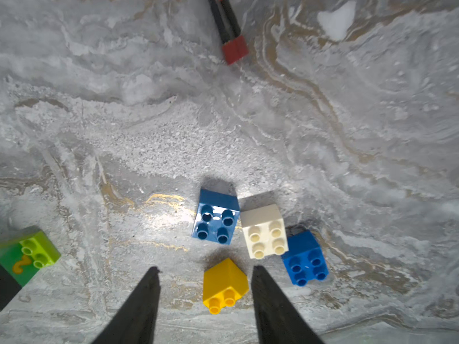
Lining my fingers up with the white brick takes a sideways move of 4.3 cm right.
